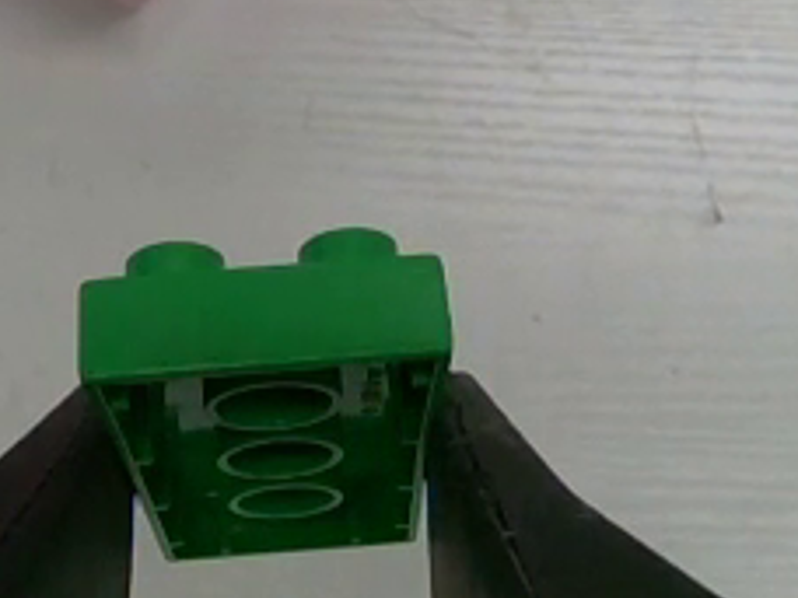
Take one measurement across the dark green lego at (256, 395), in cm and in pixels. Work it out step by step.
Physical span ≈ 3.2 cm
Opposite edges: (98, 408), (447, 380)
Span in the image = sqrt((447 - 98)^2 + (408 - 380)^2) = 350 px
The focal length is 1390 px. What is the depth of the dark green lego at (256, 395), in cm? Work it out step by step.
Depth = focal length * physical span / span in the image = 1390 * 3.2 / 350 = 12.7 cm
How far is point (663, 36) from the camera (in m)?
0.33
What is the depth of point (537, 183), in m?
0.33
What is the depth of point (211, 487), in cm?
15.1
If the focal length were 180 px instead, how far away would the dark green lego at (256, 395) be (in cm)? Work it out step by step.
Depth = focal length * physical span / span in the image = 180 * 3.2 / 350 = 1.6 cm
